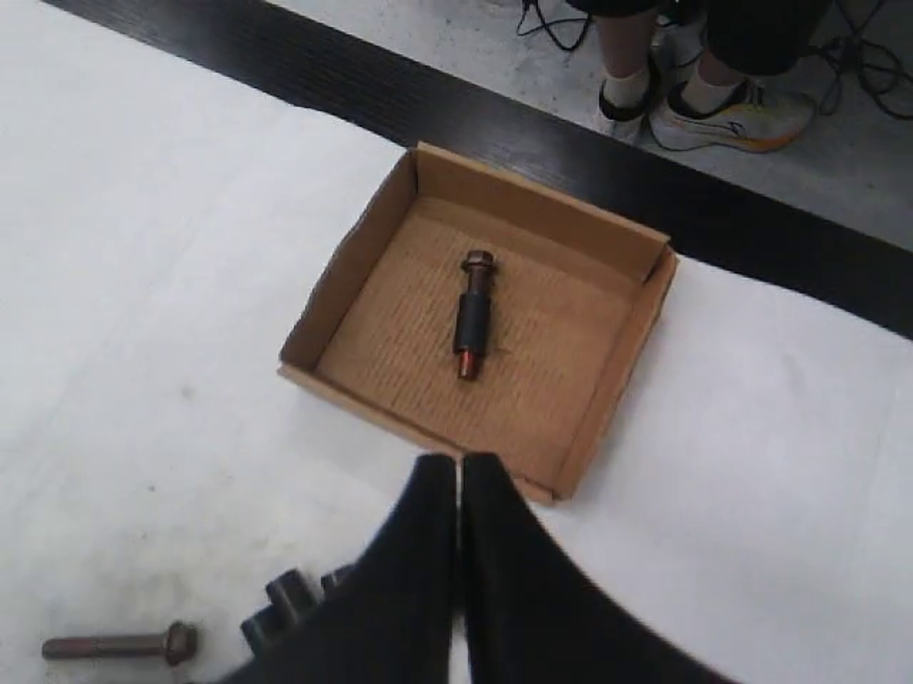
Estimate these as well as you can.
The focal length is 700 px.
What's the actual width across the cardboard box?
0.173 metres

